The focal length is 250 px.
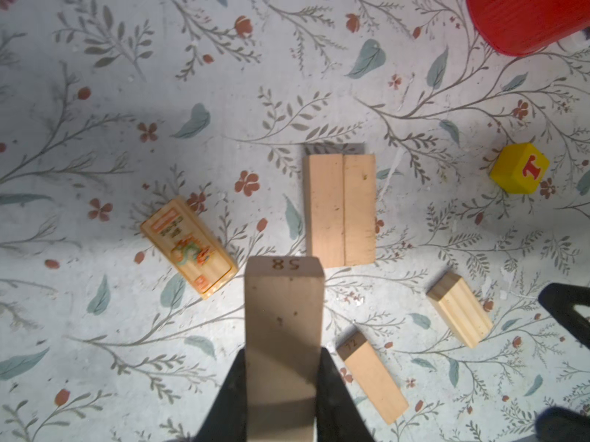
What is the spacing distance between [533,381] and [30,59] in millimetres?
486

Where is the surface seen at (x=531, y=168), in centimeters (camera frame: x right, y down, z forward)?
(19.0, -3.9, 21.2)

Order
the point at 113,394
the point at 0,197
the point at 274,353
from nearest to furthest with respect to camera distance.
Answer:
the point at 274,353 → the point at 0,197 → the point at 113,394

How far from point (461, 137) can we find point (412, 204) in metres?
0.067

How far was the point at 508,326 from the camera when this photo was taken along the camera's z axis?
25.5 centimetres

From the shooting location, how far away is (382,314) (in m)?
0.215

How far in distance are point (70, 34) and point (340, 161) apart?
6.89 inches

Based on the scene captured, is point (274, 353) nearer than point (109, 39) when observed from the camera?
Yes

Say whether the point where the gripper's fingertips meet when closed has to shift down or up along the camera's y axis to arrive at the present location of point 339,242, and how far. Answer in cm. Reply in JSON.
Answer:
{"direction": "up", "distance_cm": 3.7}

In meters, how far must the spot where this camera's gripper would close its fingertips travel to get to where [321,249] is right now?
0.092

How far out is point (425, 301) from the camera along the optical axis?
225 mm

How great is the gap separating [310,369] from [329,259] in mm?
101

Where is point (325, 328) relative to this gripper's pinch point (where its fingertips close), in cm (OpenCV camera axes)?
(3.0, 3.0, 10.8)

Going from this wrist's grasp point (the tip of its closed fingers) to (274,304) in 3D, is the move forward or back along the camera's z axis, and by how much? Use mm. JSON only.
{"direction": "back", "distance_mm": 19}

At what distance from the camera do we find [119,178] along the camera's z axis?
5.91 inches

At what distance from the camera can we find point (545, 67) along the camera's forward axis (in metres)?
0.228

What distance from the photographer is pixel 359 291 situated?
206mm

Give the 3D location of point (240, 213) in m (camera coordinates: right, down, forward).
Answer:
(-0.039, -0.005, 0.173)

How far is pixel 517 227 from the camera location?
24.2cm

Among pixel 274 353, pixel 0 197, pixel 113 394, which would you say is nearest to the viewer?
pixel 274 353

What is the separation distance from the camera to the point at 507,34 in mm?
197

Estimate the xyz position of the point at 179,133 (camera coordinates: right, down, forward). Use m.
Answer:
(-0.075, -0.053, 0.156)

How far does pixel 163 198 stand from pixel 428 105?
208 mm

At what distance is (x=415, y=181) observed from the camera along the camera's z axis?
207mm

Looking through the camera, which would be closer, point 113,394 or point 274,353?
point 274,353

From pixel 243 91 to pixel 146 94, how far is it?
0.060 m
